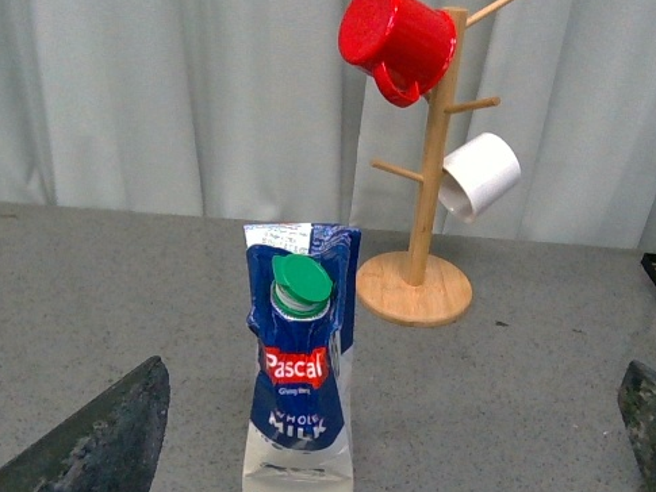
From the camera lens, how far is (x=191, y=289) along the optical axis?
0.590 meters

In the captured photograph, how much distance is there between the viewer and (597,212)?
2.271 ft

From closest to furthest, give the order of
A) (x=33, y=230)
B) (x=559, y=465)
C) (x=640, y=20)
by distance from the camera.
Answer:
(x=559, y=465), (x=640, y=20), (x=33, y=230)

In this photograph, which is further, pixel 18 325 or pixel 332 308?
pixel 18 325

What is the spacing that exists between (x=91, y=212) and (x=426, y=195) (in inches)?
18.11

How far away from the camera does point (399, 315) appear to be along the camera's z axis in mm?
549

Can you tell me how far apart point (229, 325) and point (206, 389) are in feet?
0.299

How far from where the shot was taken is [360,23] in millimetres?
432

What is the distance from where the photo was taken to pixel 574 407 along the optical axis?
0.462m

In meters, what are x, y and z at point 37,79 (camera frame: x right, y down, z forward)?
(-0.350, -0.201, 0.667)

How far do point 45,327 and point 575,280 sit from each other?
586 mm

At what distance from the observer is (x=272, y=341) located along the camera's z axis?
26.7 cm

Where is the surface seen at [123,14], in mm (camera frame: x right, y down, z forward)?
(-226, -256, 615)

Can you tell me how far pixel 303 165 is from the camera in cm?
68.8

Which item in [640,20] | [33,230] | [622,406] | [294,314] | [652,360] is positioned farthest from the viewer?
[33,230]

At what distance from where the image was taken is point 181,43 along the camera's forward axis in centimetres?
63.1

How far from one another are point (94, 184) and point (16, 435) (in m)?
0.398

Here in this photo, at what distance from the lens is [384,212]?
711 millimetres

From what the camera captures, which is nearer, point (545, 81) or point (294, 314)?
point (294, 314)

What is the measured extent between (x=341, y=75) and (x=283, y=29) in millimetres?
81

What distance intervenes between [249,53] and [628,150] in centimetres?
46.1

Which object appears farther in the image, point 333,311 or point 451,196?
point 451,196

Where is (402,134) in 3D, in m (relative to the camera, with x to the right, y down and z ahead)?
(0.088, -0.131, 0.648)
